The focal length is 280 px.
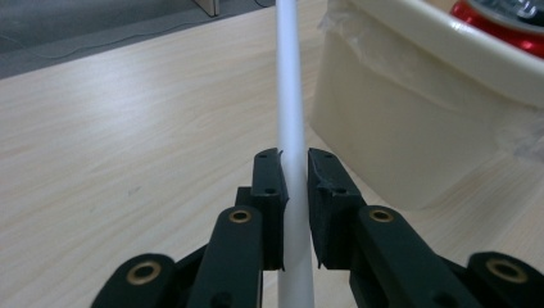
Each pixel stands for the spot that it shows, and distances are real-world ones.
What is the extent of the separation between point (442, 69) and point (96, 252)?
0.250 m

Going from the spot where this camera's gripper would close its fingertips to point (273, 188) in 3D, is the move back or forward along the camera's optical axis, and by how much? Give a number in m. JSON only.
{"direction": "back", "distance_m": 0.035}

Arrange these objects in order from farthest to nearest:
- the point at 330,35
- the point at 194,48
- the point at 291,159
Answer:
the point at 194,48
the point at 330,35
the point at 291,159

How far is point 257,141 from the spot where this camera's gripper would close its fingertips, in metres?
0.160

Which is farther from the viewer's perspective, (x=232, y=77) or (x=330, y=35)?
(x=232, y=77)

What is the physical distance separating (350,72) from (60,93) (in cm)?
29.1

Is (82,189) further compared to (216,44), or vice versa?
(216,44)

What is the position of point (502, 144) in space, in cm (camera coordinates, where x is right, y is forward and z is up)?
(12.6, 15.2, 0.5)

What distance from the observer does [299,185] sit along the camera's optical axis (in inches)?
3.82

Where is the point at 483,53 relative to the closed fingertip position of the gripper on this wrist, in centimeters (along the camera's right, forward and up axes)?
(8.8, 1.4, 5.4)

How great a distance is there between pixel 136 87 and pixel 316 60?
218 mm

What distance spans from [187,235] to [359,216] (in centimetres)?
17.1

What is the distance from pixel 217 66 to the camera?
335mm

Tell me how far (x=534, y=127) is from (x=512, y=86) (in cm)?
3.0

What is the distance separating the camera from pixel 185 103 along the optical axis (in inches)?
11.56

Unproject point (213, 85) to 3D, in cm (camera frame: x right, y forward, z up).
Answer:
(-6.6, 31.4, 7.8)

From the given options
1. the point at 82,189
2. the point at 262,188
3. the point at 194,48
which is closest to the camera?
the point at 262,188

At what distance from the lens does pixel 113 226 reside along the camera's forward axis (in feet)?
0.690

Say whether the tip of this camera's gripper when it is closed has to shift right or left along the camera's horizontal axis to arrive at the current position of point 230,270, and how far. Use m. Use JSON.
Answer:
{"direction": "left", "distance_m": 0.018}

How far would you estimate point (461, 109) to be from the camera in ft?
0.490

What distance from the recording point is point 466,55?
13.3 cm

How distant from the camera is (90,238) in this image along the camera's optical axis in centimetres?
20.4

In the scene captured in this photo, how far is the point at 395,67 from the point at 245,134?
0.151m

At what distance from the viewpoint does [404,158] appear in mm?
202

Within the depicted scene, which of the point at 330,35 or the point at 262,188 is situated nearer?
the point at 262,188

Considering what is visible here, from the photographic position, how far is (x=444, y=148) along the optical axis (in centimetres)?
17.4

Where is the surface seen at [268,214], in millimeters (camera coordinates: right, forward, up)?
(-1, 76, -17)
